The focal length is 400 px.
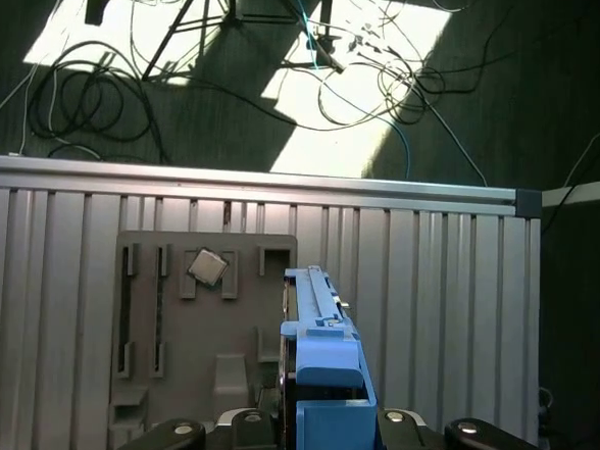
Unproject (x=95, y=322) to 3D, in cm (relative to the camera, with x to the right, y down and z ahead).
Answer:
(-23.3, 11.2, 45.2)

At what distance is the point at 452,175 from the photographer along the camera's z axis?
1445mm

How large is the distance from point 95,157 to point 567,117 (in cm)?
168.3

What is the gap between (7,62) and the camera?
1242 millimetres

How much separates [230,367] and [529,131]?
1.495 m

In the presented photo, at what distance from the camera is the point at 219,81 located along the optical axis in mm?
1335

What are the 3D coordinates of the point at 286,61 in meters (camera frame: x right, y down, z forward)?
(-0.047, -0.552, 1.370)

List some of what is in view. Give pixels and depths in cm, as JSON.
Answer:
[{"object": "slatted metal table", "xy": [449, 290], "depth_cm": 52.1}, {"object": "disk", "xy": [321, 355], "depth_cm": 11.3}, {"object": "small chip", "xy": [206, 269], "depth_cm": 45.7}, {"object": "grey fixture plate", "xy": [175, 331], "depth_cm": 45.7}]

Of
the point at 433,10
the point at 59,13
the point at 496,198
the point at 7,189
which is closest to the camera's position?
the point at 7,189

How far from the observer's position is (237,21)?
4.429 feet

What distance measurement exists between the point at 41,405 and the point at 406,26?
1.507 m

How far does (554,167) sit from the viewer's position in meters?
1.502

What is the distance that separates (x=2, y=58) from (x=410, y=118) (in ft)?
4.380

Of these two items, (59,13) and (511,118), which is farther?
(511,118)

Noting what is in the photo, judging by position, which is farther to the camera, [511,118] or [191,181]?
[511,118]

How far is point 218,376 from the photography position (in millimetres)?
390

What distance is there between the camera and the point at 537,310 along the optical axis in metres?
0.537

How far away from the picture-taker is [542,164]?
1.496 meters
